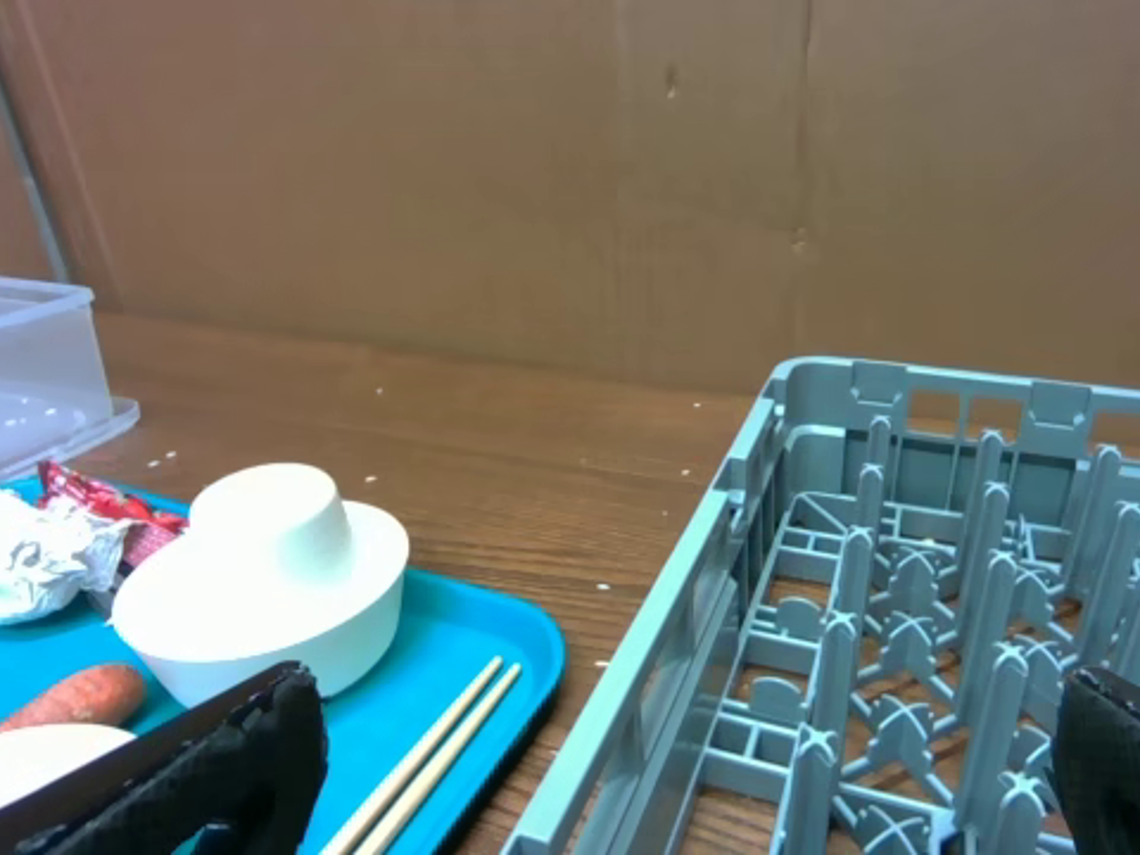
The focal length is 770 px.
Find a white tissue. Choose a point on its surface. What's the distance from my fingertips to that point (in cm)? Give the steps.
Where the fingertips would meet: pixel (684, 707), depth ≈ 9.5 cm
White tissue: pixel (41, 554), depth ≈ 37.0 cm
Forward = object depth - fingertip depth = 37.0 - 9.5 = 27.5 cm
Right of the fingertips ≈ -31.3 cm
Down from the fingertips ≈ 2.8 cm
Total distance = sqrt(forward^2 + right^2 + down^2) = sqrt(27.5^2 + (-31.3)^2 + 2.8^2) = 41.8 cm
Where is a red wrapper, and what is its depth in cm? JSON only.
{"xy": [93, 495], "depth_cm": 42.9}
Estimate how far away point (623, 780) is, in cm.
22.2
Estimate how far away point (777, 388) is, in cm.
41.3
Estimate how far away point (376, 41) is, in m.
0.624
